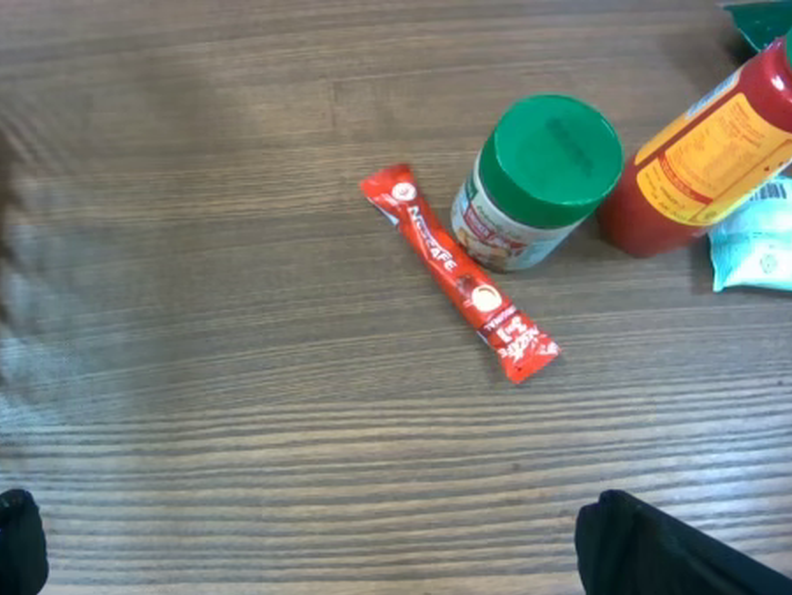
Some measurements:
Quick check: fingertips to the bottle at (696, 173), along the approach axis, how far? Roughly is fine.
Approx. 22 cm
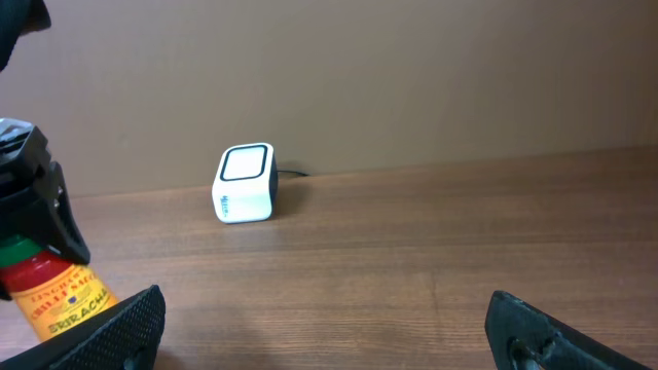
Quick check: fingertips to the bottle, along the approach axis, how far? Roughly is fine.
Approx. 11 cm
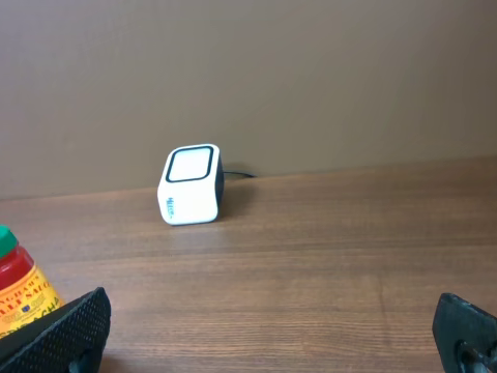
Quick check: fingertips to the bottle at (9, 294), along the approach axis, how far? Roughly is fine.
Approx. 11 cm
